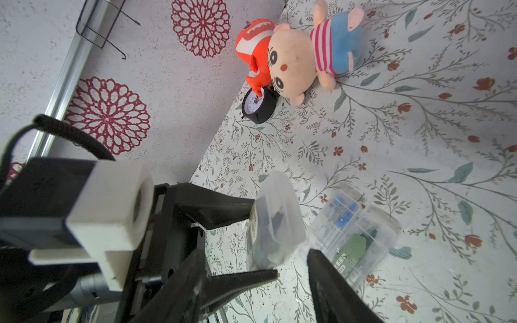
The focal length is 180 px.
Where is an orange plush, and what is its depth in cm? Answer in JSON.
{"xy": [252, 43], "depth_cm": 44.5}
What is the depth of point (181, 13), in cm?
49.4
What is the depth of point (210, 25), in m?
0.541
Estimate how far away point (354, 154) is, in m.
0.292
